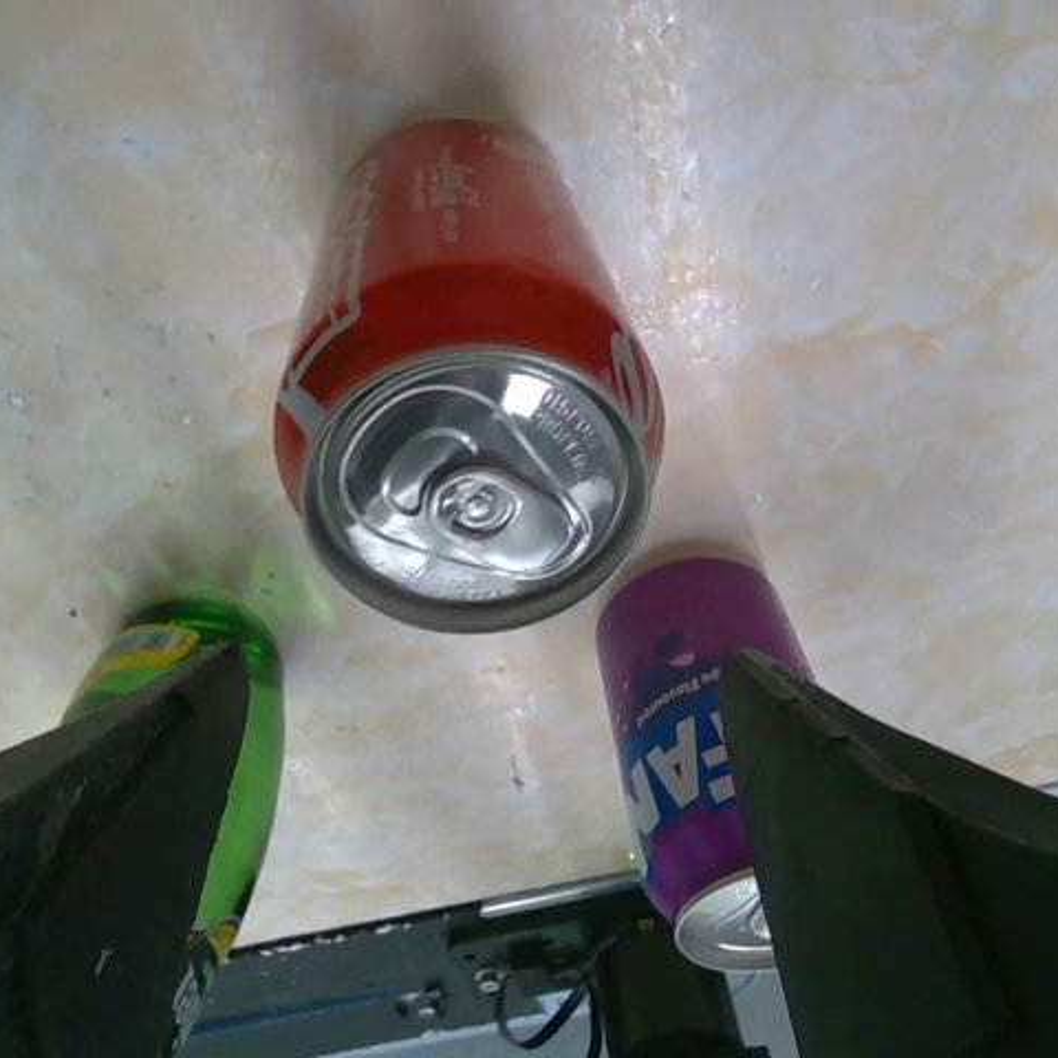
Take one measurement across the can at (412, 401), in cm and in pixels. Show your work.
True size ≈ 5.8 cm
Edges: (278, 465), (617, 305)
Size in pixels = √((617 − 278)² + (465 − 305)²) = 375 px
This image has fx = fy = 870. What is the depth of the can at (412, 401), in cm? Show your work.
Distance from the camera = focal length × true size ÷ size in pixels = 870 × 5.8 ÷ 375 = 13.5 cm
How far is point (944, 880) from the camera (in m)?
0.075
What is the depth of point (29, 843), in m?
0.080
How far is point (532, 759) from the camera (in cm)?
35.8
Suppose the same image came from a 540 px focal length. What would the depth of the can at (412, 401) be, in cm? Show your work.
Distance from the camera = focal length × true size ÷ size in pixels = 540 × 5.8 ÷ 375 = 8.4 cm
